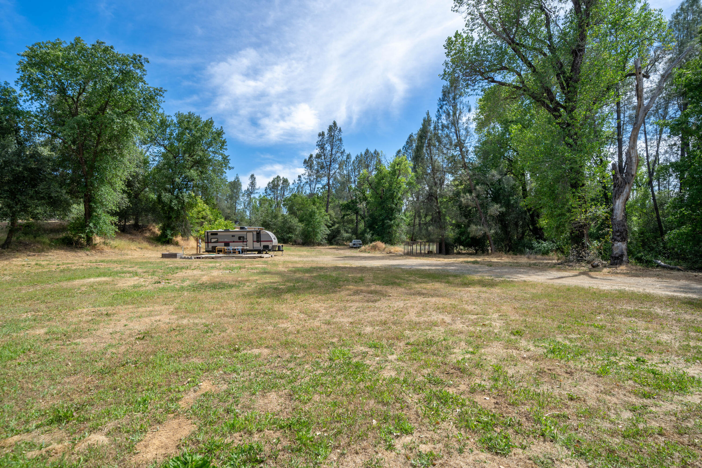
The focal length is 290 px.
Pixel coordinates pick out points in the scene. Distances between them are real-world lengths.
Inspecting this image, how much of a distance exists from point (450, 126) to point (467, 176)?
561 centimetres

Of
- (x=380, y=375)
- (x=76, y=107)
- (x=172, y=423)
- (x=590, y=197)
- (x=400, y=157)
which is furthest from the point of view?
(x=400, y=157)

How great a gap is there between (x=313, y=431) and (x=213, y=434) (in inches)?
34.7

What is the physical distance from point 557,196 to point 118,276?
22.4 meters

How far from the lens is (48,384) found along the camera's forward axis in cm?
344

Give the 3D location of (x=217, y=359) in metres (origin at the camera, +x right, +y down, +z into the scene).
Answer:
(-1.92, 1.81, 4.11)

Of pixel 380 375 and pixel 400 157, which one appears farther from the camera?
pixel 400 157

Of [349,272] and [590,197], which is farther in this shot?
[590,197]

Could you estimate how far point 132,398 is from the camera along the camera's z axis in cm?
310

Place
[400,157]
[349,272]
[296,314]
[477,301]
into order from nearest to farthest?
[296,314] < [477,301] < [349,272] < [400,157]

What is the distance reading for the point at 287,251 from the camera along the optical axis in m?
33.8

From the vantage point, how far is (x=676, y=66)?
15.1 metres

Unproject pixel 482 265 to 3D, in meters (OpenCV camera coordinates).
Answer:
(8.35, 1.99, 18.14)

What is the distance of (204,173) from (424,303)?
106ft

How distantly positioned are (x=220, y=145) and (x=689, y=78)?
124 feet

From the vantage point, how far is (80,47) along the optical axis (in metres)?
19.1

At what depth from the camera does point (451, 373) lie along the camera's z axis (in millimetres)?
3701

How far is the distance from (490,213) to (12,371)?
92.4ft

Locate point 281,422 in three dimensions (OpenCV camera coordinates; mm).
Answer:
(-655, 1779, 2689)

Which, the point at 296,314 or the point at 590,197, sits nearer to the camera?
the point at 296,314

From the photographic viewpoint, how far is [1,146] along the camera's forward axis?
17.1 m

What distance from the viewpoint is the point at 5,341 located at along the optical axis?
4719 mm

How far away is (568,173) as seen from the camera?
15.5 m
